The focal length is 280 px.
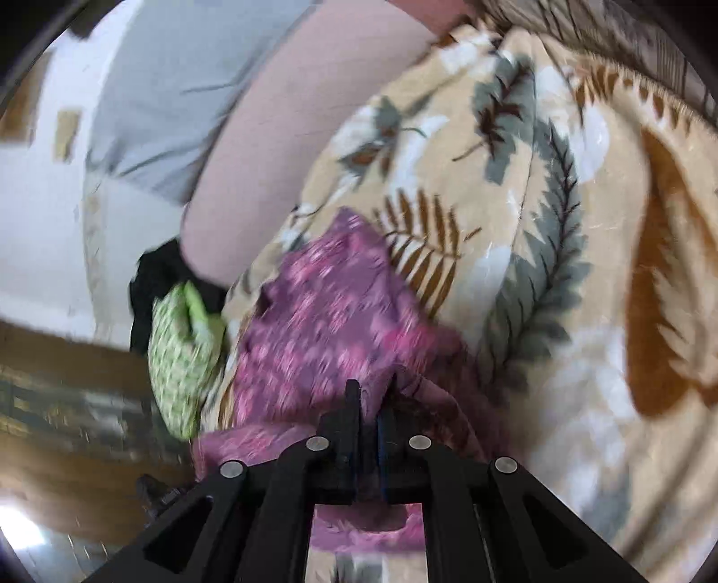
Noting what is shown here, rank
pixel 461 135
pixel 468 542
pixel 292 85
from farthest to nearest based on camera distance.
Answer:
pixel 292 85 > pixel 461 135 > pixel 468 542

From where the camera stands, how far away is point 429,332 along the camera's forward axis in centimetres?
19.1

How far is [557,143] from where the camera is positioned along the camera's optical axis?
0.440 feet

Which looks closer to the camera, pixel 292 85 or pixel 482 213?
pixel 482 213

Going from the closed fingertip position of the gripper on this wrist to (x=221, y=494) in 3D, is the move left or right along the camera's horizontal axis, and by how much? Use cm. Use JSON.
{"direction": "left", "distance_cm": 3.7}

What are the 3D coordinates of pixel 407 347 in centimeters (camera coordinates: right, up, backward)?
(3.3, -2.3, -19.6)

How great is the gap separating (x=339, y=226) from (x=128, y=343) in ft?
4.563

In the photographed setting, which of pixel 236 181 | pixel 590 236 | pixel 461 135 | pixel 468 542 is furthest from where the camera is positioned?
pixel 236 181

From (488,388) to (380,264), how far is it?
13.3 centimetres

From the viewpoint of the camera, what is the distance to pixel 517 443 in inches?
5.77

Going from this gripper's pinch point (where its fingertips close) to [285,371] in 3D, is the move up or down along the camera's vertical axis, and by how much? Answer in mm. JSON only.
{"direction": "down", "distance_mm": 38}

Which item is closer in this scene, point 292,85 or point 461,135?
point 461,135

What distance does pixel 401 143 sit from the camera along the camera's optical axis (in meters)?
0.272

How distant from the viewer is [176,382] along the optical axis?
576 millimetres

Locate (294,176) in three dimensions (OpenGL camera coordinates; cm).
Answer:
(-10.3, 21.2, -37.8)

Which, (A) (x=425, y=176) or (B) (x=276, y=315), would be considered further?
(B) (x=276, y=315)

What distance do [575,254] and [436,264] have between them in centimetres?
11.3

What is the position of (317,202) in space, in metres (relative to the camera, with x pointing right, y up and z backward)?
(-0.064, 0.167, -0.380)

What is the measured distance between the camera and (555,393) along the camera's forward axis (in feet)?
0.444

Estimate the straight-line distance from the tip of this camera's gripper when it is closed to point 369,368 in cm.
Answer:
10.5

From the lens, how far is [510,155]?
163 millimetres

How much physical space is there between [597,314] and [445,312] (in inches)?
4.45

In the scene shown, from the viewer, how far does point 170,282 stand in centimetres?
57.8

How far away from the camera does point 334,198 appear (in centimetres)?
36.6

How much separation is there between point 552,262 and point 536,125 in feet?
0.377

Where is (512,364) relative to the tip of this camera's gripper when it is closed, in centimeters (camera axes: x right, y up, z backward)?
(9.9, 0.4, -3.4)

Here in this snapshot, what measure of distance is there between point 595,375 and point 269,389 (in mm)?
380
